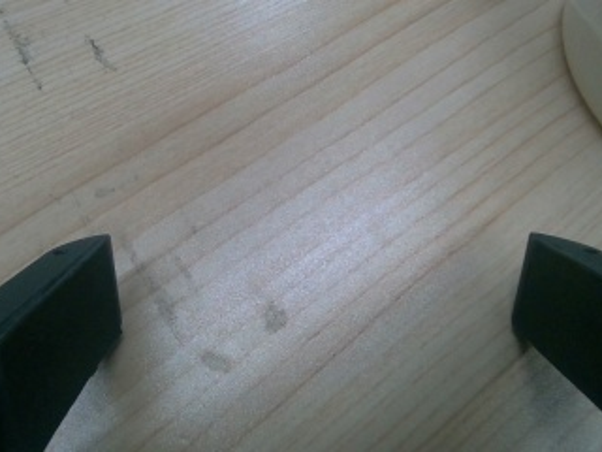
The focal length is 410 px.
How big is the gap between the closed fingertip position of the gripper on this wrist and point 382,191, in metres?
0.027

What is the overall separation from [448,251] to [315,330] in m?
0.041

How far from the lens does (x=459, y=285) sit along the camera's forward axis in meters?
0.107

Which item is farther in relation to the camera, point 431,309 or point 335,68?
point 335,68

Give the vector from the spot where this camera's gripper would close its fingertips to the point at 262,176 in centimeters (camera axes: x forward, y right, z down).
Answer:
(0.1, -1.3, -2.2)

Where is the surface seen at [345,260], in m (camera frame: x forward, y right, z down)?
(0.107, 0.011, 0.009)

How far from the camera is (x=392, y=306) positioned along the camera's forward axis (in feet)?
0.341

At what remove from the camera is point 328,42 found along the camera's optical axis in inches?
5.35

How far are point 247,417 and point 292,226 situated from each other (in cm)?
4.8

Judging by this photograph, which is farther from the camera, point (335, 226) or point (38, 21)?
point (38, 21)

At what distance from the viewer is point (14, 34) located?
12.9 cm

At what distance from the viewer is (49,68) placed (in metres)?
0.125

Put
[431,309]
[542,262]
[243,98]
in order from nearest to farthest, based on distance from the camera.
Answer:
[542,262]
[431,309]
[243,98]

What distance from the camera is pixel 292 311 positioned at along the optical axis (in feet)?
0.333

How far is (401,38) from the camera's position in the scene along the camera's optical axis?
13.8 centimetres

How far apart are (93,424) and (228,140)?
81mm

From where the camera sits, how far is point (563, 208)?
11.8 cm

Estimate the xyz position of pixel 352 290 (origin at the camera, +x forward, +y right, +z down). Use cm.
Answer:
(10.5, 1.3, 1.6)

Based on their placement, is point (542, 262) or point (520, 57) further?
point (520, 57)

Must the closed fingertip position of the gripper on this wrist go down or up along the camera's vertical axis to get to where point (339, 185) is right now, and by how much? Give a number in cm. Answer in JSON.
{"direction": "up", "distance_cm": 1.9}

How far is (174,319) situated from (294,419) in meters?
0.037

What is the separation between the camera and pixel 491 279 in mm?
108

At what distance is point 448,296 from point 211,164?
0.073 meters

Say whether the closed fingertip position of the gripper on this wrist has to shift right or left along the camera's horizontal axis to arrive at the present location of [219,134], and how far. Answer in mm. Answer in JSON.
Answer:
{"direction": "left", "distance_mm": 26}

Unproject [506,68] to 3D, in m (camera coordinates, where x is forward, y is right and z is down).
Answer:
(0.136, 0.066, -0.051)

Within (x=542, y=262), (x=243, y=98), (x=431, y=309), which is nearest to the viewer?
(x=542, y=262)

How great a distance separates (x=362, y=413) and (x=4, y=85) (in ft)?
0.462
